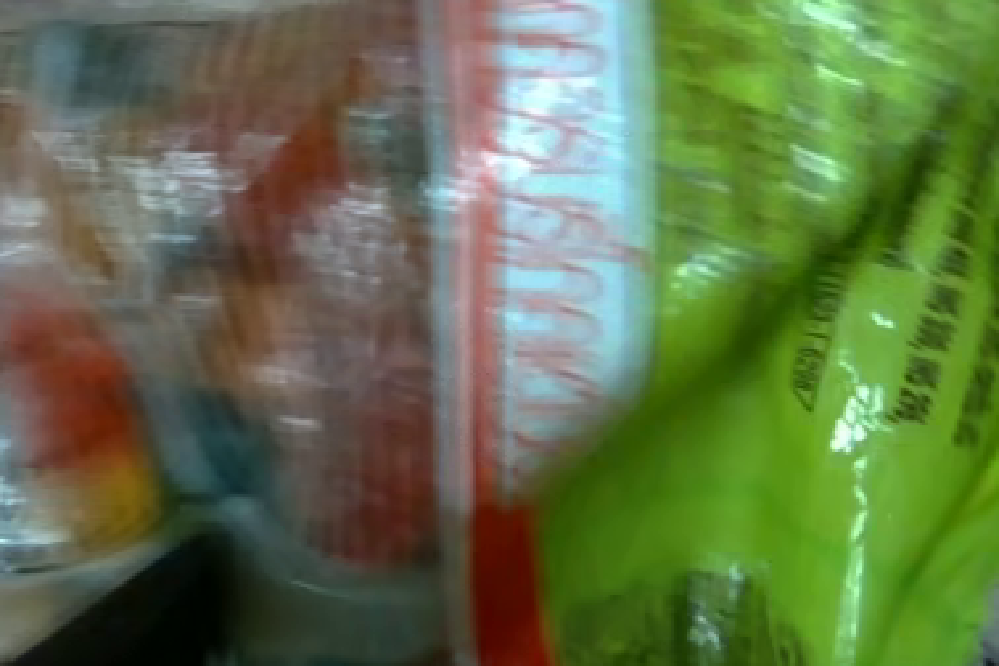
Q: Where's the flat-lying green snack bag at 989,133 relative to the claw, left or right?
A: right
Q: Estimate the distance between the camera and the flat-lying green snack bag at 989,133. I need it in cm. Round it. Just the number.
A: 8
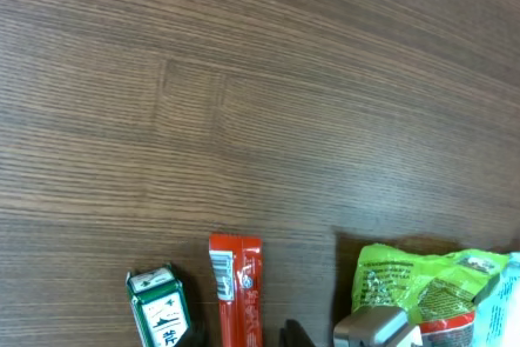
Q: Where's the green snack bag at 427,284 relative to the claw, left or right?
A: right
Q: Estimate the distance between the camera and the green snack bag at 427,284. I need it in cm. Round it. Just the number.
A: 31
